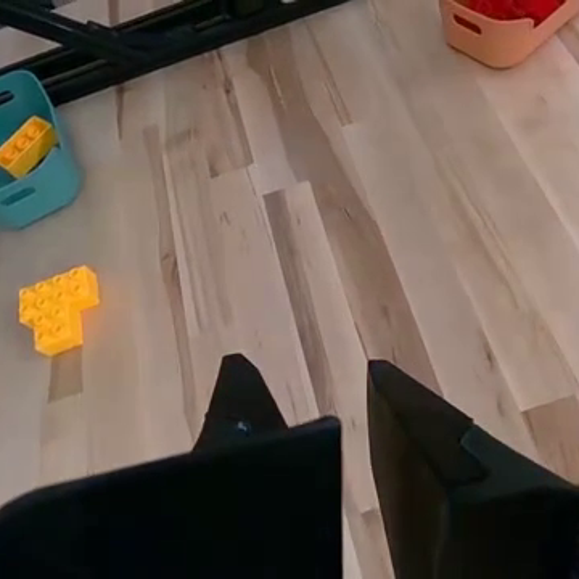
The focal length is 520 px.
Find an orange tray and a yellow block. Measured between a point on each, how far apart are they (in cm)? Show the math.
Orange tray: at (499, 42), depth ≈ 46.4 cm
Yellow block: at (31, 143), depth ≈ 52.7 cm
Difference across the image ≈ 46.1 cm
Depth difference = 52.7 − 46.4 = 6.3 cm
Distance = √(difference across the image² + depth difference²) = √(46.1² + 6.3²) = 46.5 cm
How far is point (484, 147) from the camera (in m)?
0.453
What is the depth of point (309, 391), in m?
0.385
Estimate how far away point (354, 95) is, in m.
0.509
